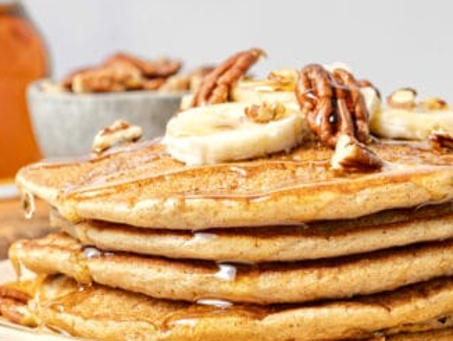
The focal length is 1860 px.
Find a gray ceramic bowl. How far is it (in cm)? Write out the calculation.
Pixel: (92, 116)
Edges: (32, 123), (179, 106)
Apparent span = sqrt((179 - 32)^2 + (123 - 106)^2) = 148 px
Real span: about 5.3 cm
Depth = focal length * real span / apparent span = 1860 * 5.3 / 148 = 66.6 cm
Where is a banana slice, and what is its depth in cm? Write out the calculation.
Pixel: (232, 132)
Edges: (163, 139), (303, 124)
Apparent span = sqrt((303 - 163)^2 + (139 - 124)^2) = 141 px
Real span: about 3.6 cm
Depth = focal length * real span / apparent span = 1860 * 3.6 / 141 = 47.5 cm
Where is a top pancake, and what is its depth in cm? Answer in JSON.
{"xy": [263, 187], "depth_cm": 45.1}
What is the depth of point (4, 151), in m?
0.704
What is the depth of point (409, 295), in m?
0.454
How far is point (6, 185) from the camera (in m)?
0.702
